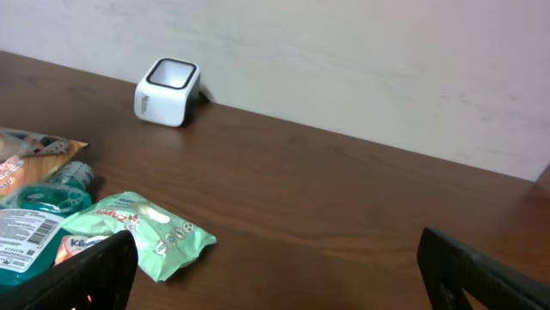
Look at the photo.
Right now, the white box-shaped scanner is 16.7 in from the gripper tips.
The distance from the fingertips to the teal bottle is 10.1 in.
